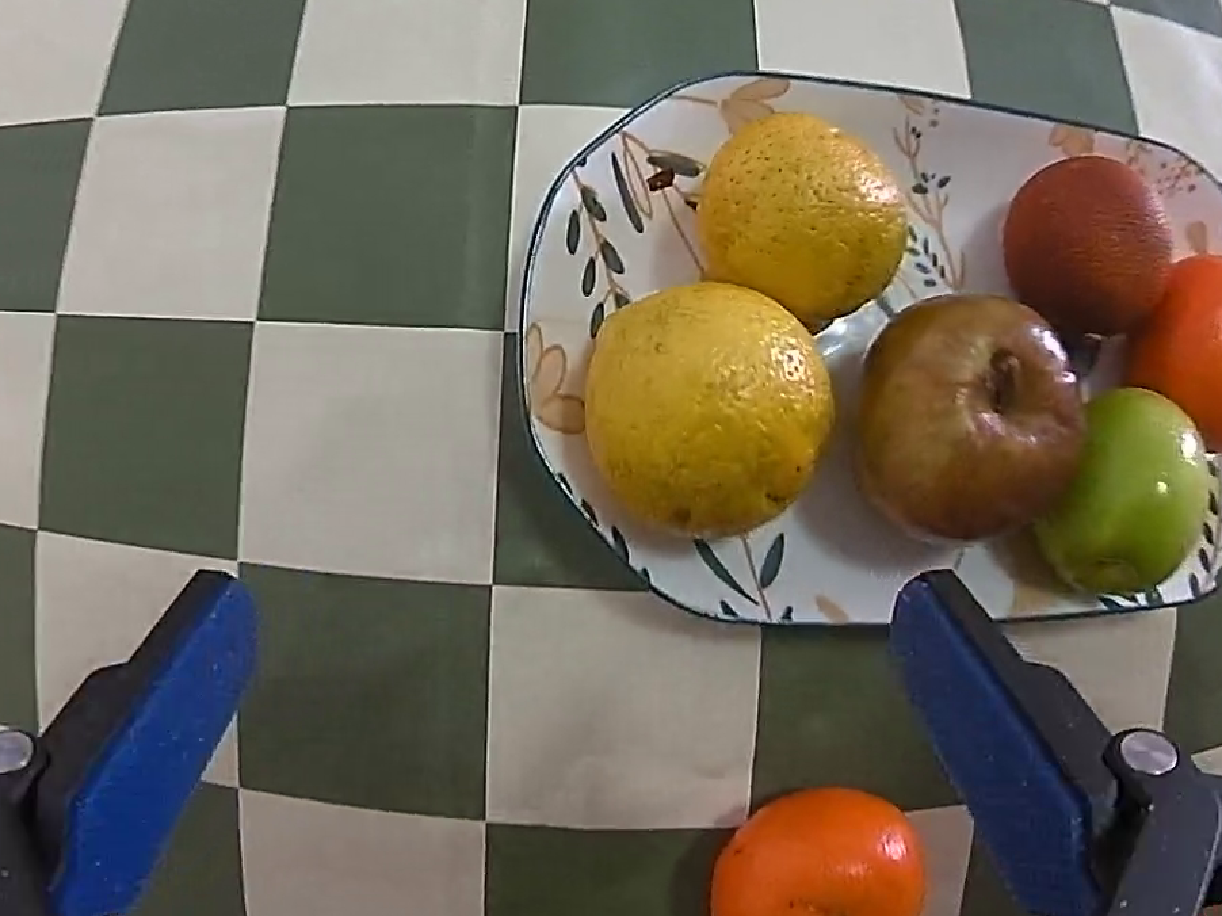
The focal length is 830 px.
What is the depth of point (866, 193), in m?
0.191
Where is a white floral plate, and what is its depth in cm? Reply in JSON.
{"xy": [618, 231], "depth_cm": 23.3}
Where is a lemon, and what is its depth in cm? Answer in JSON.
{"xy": [709, 394], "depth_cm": 17.4}
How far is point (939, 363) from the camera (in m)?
0.180
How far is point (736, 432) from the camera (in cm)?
17.3
